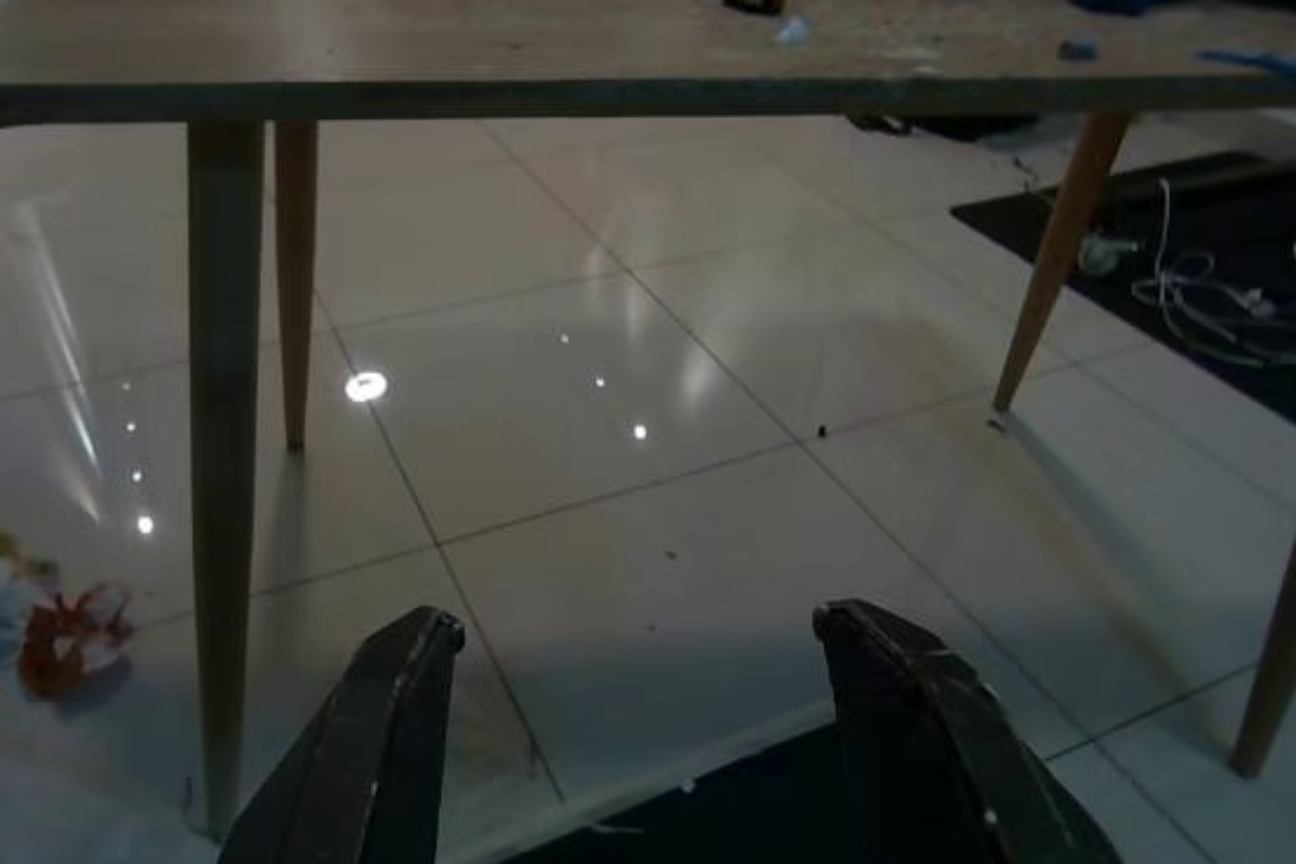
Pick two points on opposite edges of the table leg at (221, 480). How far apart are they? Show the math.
Actual span ~ 3.9 cm
Edge pixels: (193, 480), (252, 480)
Span in pixels = 252 - 193 = 59 px
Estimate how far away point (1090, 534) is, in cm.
121.3
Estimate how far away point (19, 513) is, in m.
1.182
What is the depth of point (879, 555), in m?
1.174
